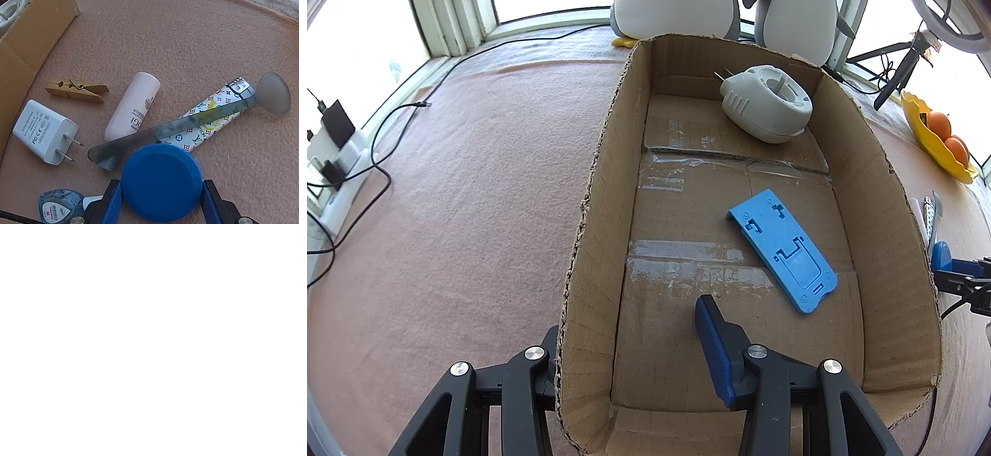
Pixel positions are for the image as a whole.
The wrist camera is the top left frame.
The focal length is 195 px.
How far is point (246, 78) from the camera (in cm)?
14.8
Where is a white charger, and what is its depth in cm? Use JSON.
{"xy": [44, 131], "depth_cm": 12.2}
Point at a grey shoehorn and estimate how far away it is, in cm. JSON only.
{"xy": [191, 122], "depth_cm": 12.7}
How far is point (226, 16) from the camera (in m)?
0.17
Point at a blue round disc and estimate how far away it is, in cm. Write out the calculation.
Pixel: (161, 183)
Edge pixels: (121, 172), (201, 193)
Size in pixels = √((201 − 121)² + (193 − 172)²) = 83 px
True size ≈ 4.8 cm
Distance from the camera = focal length × true size ÷ size in pixels = 195 × 4.8 ÷ 83 = 11.3 cm
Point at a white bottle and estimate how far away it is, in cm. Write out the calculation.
Pixel: (133, 107)
Edge pixels: (119, 102), (145, 116)
Size in pixels = √((145 − 119)² + (116 − 102)²) = 30 px
True size ≈ 2.0 cm
Distance from the camera = focal length × true size ÷ size in pixels = 195 × 2.0 ÷ 30 = 13.0 cm
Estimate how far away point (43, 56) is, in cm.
16.2
